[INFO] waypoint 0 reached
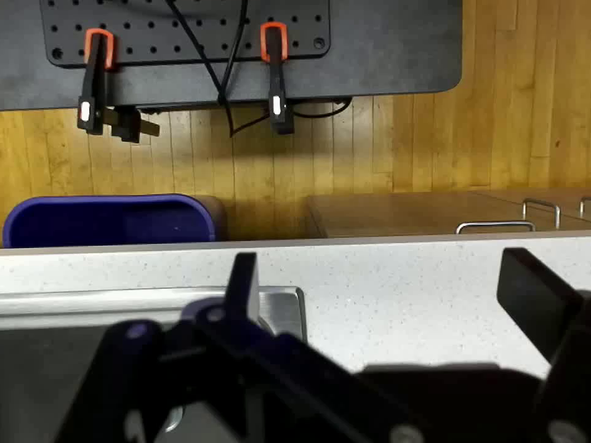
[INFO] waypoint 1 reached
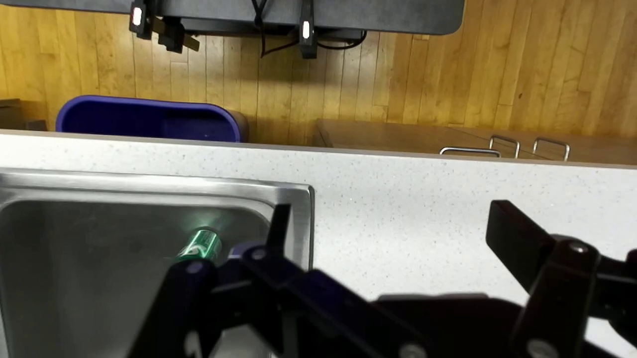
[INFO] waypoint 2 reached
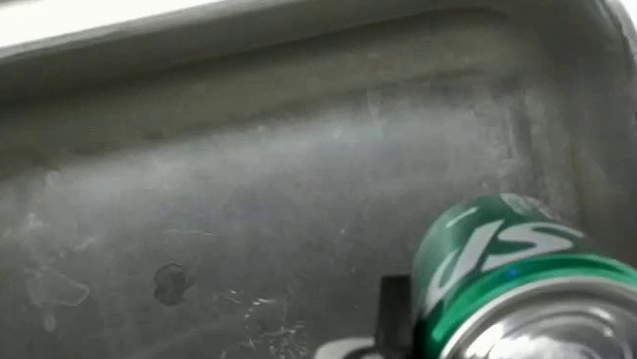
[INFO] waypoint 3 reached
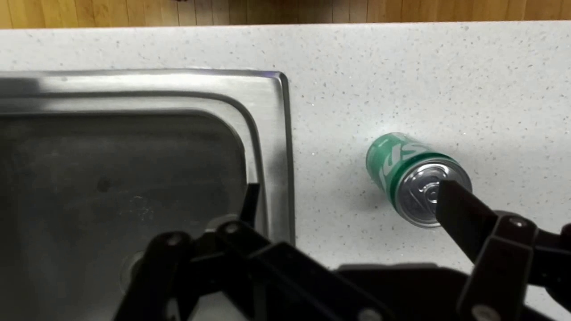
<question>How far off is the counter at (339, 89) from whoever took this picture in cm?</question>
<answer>31.8 cm.</answer>
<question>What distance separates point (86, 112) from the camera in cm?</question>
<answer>33.6 cm.</answer>
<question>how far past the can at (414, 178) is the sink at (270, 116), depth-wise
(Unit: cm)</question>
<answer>8.9 cm.</answer>
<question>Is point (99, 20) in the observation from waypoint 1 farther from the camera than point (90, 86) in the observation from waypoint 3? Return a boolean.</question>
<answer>True</answer>
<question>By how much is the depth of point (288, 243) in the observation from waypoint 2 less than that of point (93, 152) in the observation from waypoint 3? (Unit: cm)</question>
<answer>8.0 cm.</answer>
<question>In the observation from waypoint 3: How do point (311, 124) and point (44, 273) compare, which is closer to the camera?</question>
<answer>Point (311, 124).</answer>
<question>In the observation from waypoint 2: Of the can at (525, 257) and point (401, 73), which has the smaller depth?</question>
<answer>The can at (525, 257).</answer>
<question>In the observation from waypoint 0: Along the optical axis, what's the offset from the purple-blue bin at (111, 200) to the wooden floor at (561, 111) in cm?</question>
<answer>49.1 cm.</answer>
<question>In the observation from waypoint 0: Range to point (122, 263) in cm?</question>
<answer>46.5 cm.</answer>
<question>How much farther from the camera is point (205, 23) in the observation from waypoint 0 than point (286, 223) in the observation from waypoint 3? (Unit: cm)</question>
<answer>12.0 cm.</answer>
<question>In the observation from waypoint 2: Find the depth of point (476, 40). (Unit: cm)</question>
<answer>35.3 cm.</answer>
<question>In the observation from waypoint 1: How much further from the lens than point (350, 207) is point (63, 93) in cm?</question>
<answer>75.5 cm.</answer>
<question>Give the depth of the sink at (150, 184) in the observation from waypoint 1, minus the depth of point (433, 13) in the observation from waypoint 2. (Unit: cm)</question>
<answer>9.9 cm.</answer>
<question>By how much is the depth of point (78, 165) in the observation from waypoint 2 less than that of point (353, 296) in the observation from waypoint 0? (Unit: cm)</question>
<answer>7.7 cm.</answer>
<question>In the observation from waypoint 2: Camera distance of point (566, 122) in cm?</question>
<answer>33.6 cm.</answer>
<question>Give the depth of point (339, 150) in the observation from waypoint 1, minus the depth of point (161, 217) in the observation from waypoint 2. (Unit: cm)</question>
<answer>6.3 cm.</answer>
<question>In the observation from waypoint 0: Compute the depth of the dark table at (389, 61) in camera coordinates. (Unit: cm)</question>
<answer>49.3 cm.</answer>
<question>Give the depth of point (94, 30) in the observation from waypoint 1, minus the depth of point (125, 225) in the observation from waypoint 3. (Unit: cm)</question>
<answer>69.0 cm.</answer>
